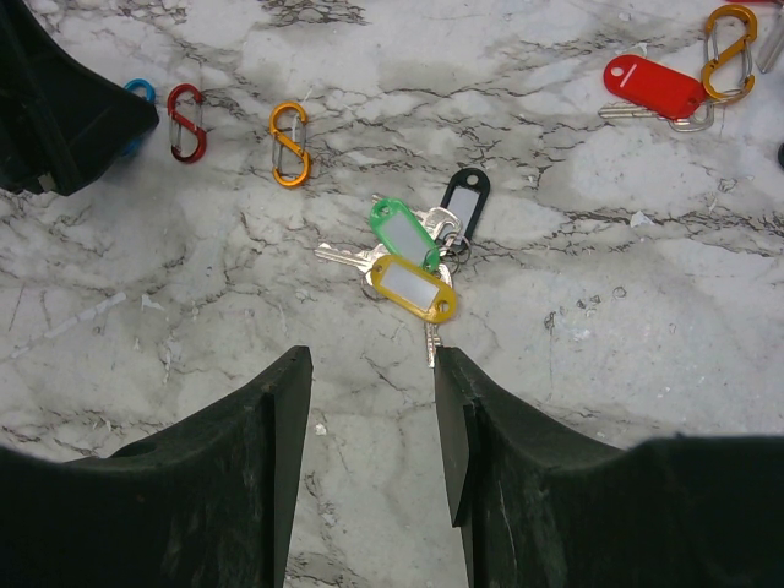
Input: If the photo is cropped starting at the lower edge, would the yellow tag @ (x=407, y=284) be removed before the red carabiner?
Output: Yes.
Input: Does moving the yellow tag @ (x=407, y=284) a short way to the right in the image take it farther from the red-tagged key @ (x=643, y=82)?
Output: No.
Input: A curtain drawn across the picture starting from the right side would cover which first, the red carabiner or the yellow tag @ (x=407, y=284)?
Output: The yellow tag.
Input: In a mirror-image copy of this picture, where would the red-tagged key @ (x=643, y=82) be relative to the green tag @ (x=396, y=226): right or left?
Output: Left.
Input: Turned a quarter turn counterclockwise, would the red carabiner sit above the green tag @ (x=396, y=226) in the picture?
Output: No.
